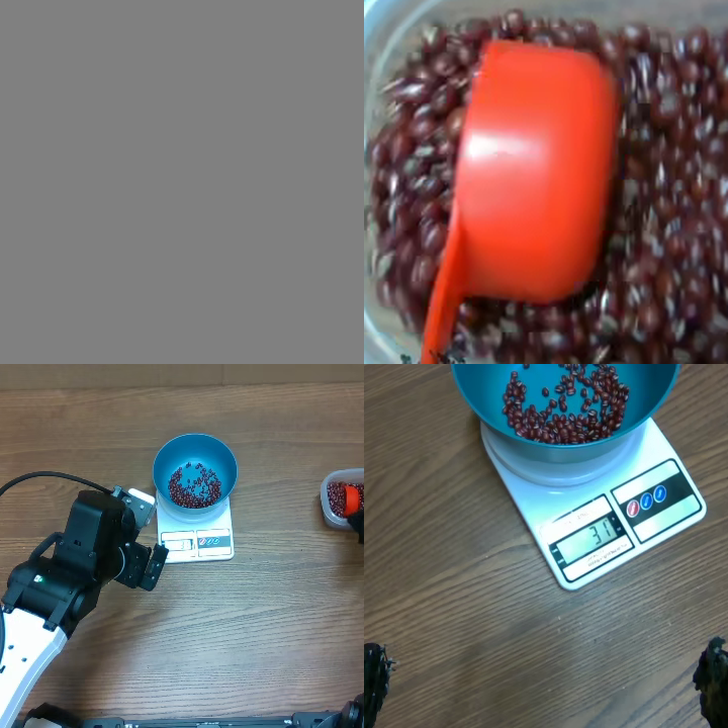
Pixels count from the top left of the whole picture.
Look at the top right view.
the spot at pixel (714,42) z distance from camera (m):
0.144
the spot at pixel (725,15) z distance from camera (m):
0.182
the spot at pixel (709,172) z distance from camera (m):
0.138
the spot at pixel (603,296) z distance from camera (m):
0.135
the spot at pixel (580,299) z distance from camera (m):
0.136
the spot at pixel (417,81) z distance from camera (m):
0.138
